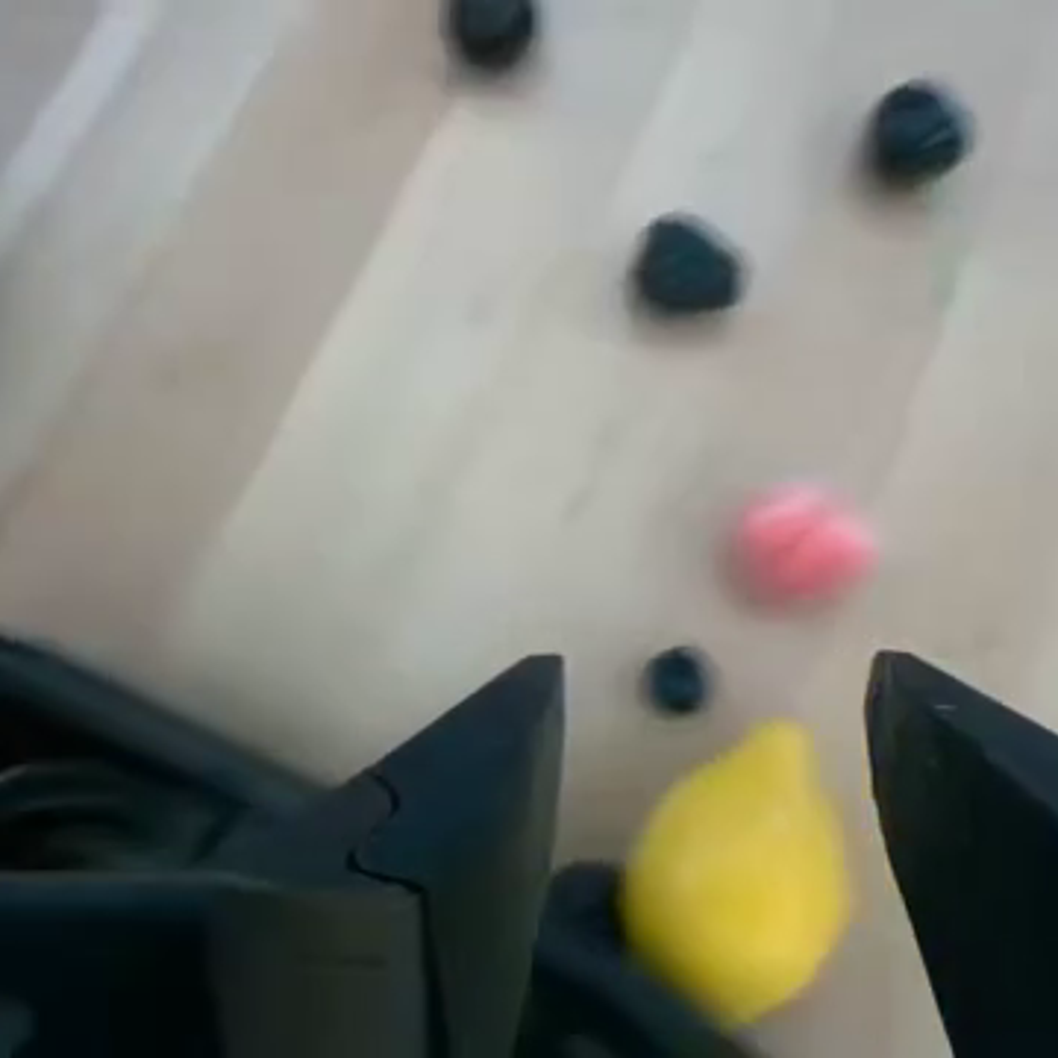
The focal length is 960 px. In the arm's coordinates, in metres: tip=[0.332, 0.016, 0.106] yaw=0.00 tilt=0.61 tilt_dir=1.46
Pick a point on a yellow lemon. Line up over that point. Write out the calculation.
Yellow lemon: at (736, 865)
Spot straight below the gripper: (645, 748)
Offset right in the picture ≈ 0.015 m
Offset up in the picture ≈ -0.024 m
Picture right, in the arm's axes = (cos(yaw), sin(yaw)) = (cos(0.00), sin(0.00)) = (1.000, 0.000)
Picture up, in the arm's axes = (-sin(yaw), cos(yaw)) = (0.000, 1.000)
Move = offset right × picture right + offset up × picture up = 0.015 × (1.000, 0.000) + (-0.024) × (0.000, 1.000) = (0.015, -0.024) m
New position = tip + move = (0.332, 0.016) + (0.015, -0.024) = (0.347, -0.008) m
Distance to move = √(0.015² + (-0.024)²) = 0.028 m
Lined up to begin with (within 0.02 m)? 0.028 ≥ 0.02, so no
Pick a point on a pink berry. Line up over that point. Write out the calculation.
Pink berry: at (803, 545)
Spot straight below the gripper: (645, 748)
Offset right in the picture ≈ 0.034 m
Offset up in the picture ≈ 0.043 m
Picture right, in the arm's axes = (cos(yaw), sin(yaw)) = (cos(0.00), sin(0.00)) = (1.000, 0.000)
Picture up, in the arm's axes = (-sin(yaw), cos(yaw)) = (0.000, 1.000)
Move = offset right × picture right + offset up × picture up = 0.034 × (1.000, 0.000) + 0.043 × (0.000, 1.000) = (0.034, 0.043) m
New position = tip + move = (0.332, 0.016) + (0.034, 0.043) = (0.366, 0.059) m
Distance to move = √(0.034² + 0.043²) = 0.055 m
Lined up to begin with (within 0.02 m)? 0.055 ≥ 0.02, so no
